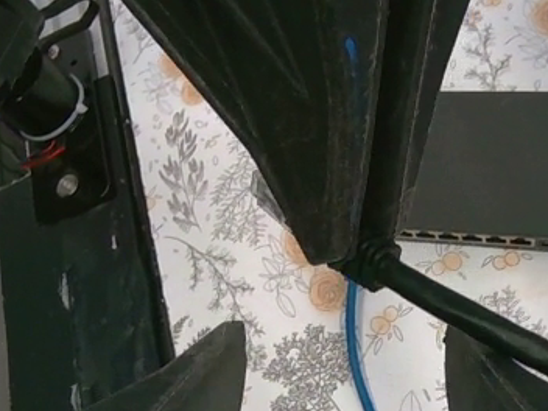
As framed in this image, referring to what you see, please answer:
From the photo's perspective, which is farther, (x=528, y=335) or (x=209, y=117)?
(x=209, y=117)

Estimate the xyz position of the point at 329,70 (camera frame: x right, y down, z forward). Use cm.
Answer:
(0.9, -2.2, 10.2)

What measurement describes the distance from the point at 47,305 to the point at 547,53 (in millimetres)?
409

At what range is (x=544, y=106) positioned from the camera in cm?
37.0

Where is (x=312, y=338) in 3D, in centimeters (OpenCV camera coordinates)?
(2.5, 8.6, 38.9)

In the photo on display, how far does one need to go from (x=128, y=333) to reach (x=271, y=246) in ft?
0.395

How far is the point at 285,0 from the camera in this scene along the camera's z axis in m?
0.105

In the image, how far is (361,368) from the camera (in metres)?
0.368

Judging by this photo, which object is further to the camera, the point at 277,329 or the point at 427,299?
the point at 277,329

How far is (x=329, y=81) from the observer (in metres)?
0.104

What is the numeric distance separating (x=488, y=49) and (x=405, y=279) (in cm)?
35.8

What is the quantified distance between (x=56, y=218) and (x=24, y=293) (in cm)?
6.3

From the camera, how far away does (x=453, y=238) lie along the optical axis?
36.8 cm

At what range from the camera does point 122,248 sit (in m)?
0.481

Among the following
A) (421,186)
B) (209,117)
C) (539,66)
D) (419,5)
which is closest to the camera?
(419,5)

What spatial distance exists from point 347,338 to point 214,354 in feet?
0.864

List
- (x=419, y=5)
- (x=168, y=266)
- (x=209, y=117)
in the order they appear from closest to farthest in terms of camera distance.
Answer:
(x=419, y=5) < (x=168, y=266) < (x=209, y=117)

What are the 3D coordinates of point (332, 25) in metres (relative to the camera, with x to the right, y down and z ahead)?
(0.009, -0.027, 0.095)

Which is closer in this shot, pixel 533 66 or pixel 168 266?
pixel 533 66

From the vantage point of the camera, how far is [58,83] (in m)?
0.516

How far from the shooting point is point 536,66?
412mm

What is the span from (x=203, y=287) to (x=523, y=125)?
24.0cm

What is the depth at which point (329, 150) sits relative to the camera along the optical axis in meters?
0.113
